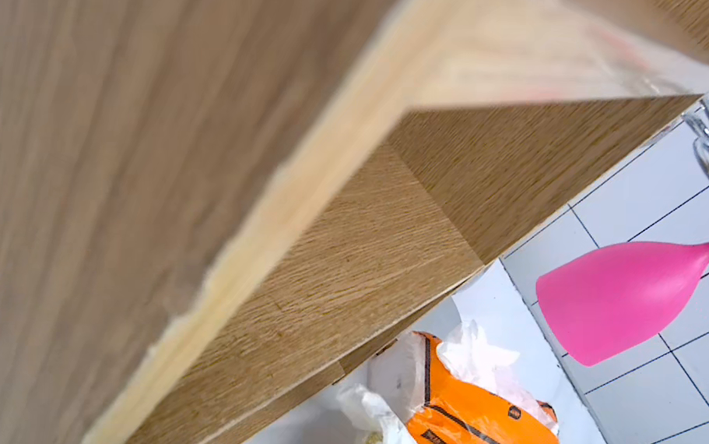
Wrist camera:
I want to know how far the spot at column 608, row 269 is from the camera.
1) 870 mm 2) 140 mm 3) 473 mm 4) 257 mm
Answer:
3)
Report the depth value at the spot at column 678, row 261.
1) 457 mm 2) 816 mm 3) 143 mm 4) 255 mm
Answer:
1)
Figure out whether the spot at column 261, row 391 or the spot at column 177, row 122 is nearer the camera.
1) the spot at column 177, row 122 2) the spot at column 261, row 391
Answer:
1)
What's the difference between how far the spot at column 545, row 208 is and how far the spot at column 50, row 276 is from the camera?
1) 284 mm 2) 743 mm 3) 459 mm
Answer:
1)
Based on this photo, what's the distance between the spot at column 608, row 269 and the spot at column 50, row 276?
1) 124 mm 2) 474 mm 3) 242 mm 4) 63 mm
Answer:
2)
